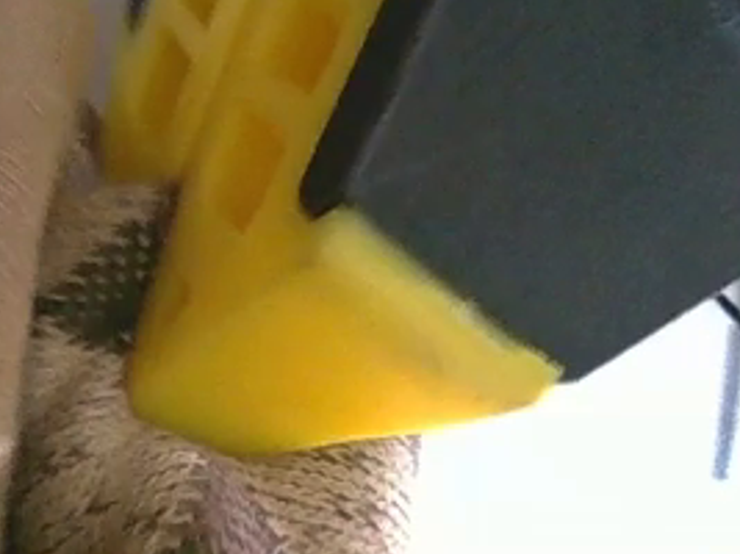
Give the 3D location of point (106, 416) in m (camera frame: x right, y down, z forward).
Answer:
(-0.025, 0.013, 0.101)

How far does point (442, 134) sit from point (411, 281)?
0.013m

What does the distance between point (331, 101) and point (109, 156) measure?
41mm

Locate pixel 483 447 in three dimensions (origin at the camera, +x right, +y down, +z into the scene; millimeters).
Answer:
(17, 26, 177)

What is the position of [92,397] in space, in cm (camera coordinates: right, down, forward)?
(-2.6, 1.1, 10.1)

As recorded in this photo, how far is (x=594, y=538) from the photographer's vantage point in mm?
190

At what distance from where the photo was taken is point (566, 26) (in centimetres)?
8.5

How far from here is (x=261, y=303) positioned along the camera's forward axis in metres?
0.090

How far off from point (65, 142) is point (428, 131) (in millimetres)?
45

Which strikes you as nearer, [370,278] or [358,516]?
[370,278]

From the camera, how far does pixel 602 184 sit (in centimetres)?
9.5

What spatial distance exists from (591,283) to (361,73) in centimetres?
3.1

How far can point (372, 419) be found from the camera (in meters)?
0.107

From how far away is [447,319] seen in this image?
0.095 metres

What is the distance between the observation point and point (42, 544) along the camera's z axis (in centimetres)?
9.6

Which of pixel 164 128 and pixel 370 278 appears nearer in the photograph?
pixel 370 278

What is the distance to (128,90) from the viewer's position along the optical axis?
0.117 metres

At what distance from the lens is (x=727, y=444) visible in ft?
0.747

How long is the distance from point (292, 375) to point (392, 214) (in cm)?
2.1

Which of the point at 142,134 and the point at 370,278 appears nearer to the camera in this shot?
the point at 370,278

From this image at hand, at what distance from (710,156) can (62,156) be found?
0.200ft
